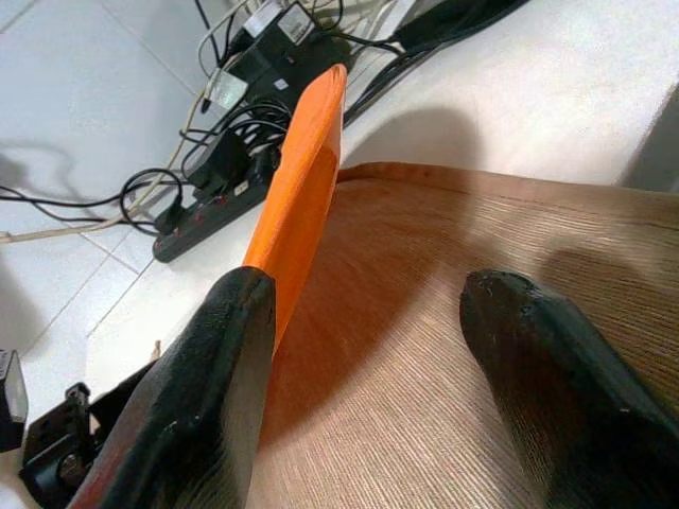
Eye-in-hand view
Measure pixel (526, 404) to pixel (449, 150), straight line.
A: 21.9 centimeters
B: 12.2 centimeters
A

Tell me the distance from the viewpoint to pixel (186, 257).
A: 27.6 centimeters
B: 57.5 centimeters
B

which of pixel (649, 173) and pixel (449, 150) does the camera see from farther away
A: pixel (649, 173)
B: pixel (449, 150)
B

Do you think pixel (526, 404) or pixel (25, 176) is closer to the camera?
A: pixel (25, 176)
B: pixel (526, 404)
B

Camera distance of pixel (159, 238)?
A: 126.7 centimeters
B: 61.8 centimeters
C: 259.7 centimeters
B

